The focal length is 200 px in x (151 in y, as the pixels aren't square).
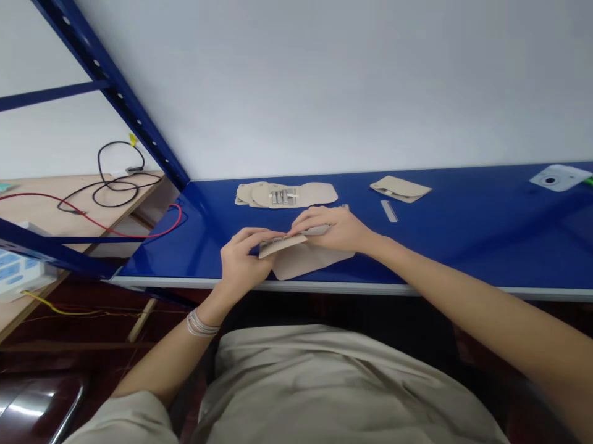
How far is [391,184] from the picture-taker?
0.477 metres

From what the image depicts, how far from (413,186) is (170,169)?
603 mm

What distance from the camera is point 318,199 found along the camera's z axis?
455 mm

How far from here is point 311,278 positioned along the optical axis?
0.305 m

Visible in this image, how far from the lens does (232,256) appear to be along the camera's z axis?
0.802 feet

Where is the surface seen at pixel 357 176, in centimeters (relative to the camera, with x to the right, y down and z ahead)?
(14.7, -15.2, 51.5)

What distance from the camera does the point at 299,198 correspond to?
1.506 ft

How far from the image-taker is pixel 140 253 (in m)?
0.382

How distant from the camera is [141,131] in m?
0.404

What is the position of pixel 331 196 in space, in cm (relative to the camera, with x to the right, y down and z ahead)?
(7.6, -7.7, 46.4)

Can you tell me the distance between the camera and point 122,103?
35.6 centimetres

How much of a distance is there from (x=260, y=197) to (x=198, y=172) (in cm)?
24.0

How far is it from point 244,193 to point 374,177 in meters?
0.318

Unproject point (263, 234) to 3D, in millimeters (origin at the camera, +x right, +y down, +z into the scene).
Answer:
(-47, 23, 276)

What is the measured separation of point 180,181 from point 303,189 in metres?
0.354

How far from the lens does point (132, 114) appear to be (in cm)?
37.6
